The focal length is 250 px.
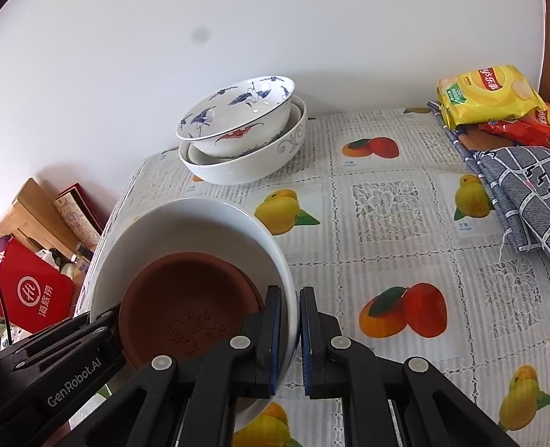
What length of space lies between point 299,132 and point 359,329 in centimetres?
23.6

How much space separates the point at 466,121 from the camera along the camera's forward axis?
272 millimetres

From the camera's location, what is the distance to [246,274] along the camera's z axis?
0.423ft

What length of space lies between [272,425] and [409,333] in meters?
0.14

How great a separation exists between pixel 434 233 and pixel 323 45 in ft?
1.11

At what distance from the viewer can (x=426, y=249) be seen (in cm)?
22.3

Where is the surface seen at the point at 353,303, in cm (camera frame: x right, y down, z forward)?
(7.2, 7.3, 21.5)

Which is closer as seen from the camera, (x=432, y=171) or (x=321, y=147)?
(x=432, y=171)

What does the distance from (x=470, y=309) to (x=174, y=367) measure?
0.24 m

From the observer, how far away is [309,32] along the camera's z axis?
0.32 m

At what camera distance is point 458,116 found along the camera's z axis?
274 mm

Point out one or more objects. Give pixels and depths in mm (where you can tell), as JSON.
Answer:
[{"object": "grey checked cloth", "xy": [546, 204]}, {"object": "red bag", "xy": [32, 298]}, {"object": "stacked blue-and-white crane-pattern bowls", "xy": [244, 131], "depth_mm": 278}, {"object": "yellow crisp packet", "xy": [485, 94], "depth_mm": 236}]

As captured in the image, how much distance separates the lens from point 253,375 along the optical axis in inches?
2.63

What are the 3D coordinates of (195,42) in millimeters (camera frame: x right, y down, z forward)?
(-145, -317, 342)

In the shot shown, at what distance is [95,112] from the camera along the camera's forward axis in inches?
17.32

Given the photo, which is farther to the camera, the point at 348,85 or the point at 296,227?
the point at 348,85

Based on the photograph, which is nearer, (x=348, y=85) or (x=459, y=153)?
(x=459, y=153)

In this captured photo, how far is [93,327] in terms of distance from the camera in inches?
3.83
